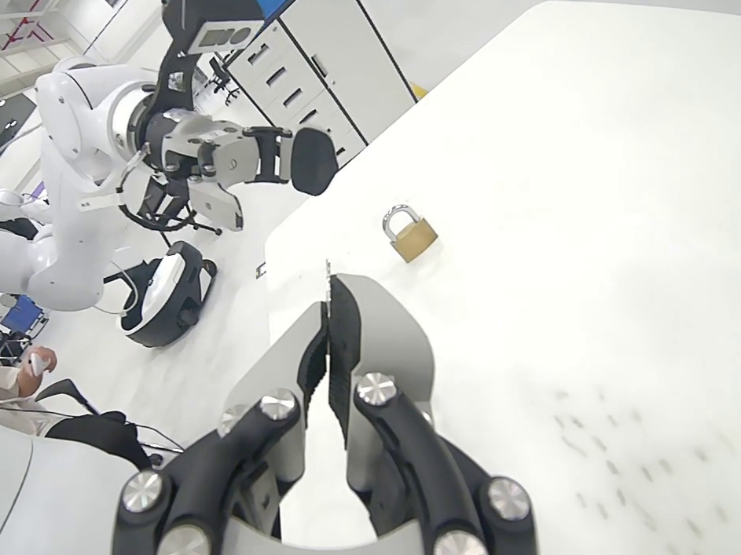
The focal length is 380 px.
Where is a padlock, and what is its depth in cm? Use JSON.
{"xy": [416, 237], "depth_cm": 39.8}
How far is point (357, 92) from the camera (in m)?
1.882
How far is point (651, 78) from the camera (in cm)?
32.7
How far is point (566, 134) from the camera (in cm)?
36.0
